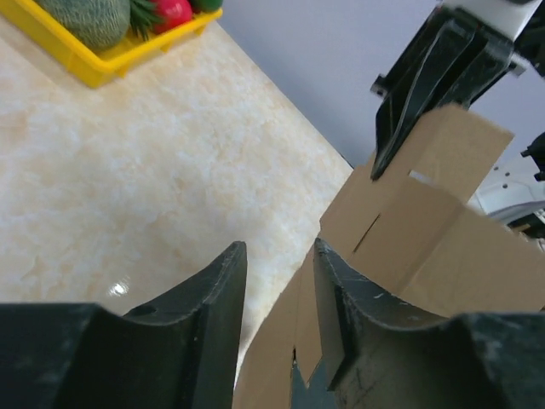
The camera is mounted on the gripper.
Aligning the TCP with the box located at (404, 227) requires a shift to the right.
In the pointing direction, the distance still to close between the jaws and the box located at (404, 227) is 1 inch.
